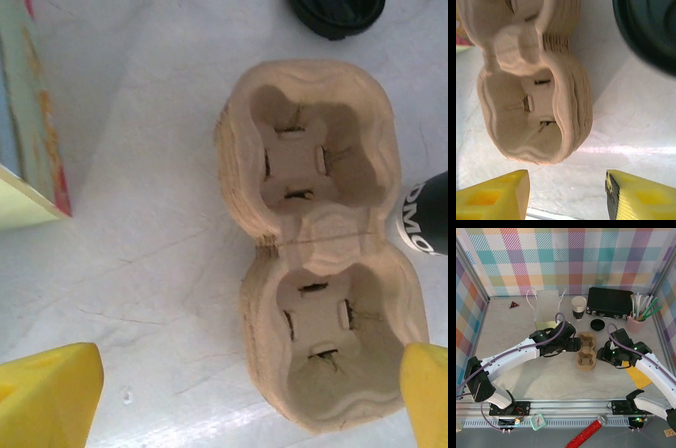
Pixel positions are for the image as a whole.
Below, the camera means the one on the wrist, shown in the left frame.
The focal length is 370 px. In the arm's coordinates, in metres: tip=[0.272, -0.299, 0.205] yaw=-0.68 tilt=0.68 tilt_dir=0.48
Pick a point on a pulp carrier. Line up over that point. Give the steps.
Pulp carrier: at (324, 237)
Going straight down, the gripper lands at: (172, 313)
Error right in the picture ≈ 0.074 m
Error up in the picture ≈ 0.046 m
Picture right, in the arm's axes = (cos(yaw), sin(yaw)) = (cos(-0.68), sin(-0.68)) = (0.778, -0.629)
Picture up, in the arm's axes = (-sin(yaw), cos(yaw)) = (0.629, 0.778)
Move = error right * picture right + error up * picture up = 0.074 * (0.778, -0.629) + 0.046 * (0.629, 0.778) = (0.087, -0.011) m
Goal = tip + move = (0.272, -0.299) + (0.087, -0.011) = (0.359, -0.310) m
Distance to move = sqrt(0.087^2 + (-0.011)^2) = 0.088 m
Lined up before the move (within 0.02 m)? 0.088 >= 0.02, so no
